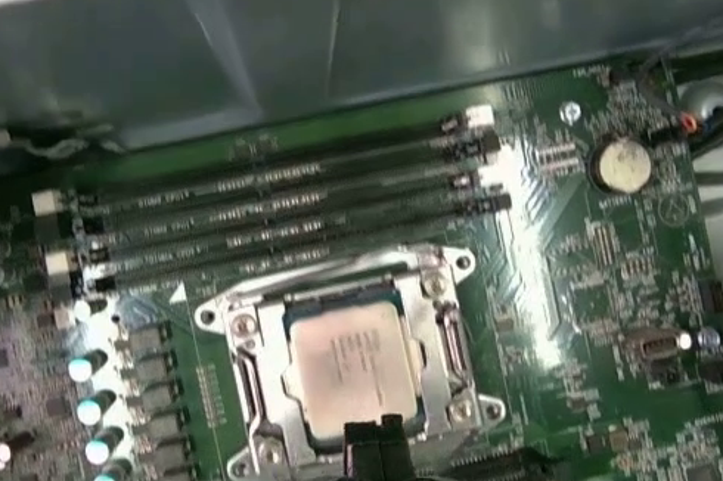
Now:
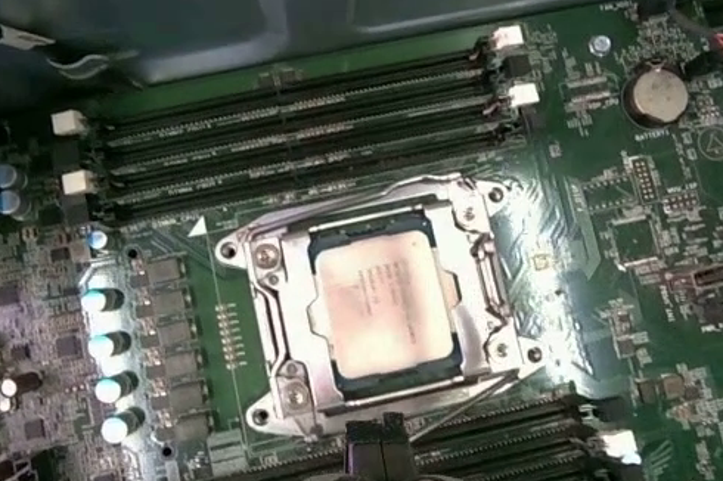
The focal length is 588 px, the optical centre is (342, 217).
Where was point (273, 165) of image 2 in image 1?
[250, 234]
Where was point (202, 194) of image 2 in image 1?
[182, 262]
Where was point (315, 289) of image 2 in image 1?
[289, 356]
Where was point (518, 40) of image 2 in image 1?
[489, 119]
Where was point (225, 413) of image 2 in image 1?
[206, 466]
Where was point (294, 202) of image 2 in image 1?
[270, 270]
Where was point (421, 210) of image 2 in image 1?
[391, 280]
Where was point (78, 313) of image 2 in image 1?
[66, 375]
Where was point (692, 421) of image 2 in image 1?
[634, 468]
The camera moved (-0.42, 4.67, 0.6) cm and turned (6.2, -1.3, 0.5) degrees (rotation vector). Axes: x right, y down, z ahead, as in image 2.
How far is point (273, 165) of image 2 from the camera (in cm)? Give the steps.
In image 1: (250, 234)
Lens distortion: small
Without the rotation = (250, 234) rotated by (-6.2, 1.3, -0.5) degrees = (263, 299)
Disparity in y = 299 − 165 = 134 px
Pixels from centre = 299 − 217 = 82 px
Depth = (focal length × move down − pixels from centre × move ahead) / disparity = (588 × 4.67 − 82 × 0.6) / 134 = (2745.96 − 49.2) / 134 = 2696.76 / 134 = 20.1 cm
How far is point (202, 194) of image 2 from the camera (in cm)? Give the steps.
In image 1: (182, 262)
Lens distortion: small
Without the rotation = (182, 262) rotated by (-6.2, 1.3, -0.5) degrees = (195, 328)
Disparity in y = 328 − 194 = 134 px
Pixels from centre = 328 − 217 = 111 px
Depth = (focal length × move down − pixels from centre × move ahead) / disparity = (588 × 4.67 − 111 × 0.6) / 134 = (2745.96 − 66.6) / 134 = 2679.36 / 134 = 20.0 cm
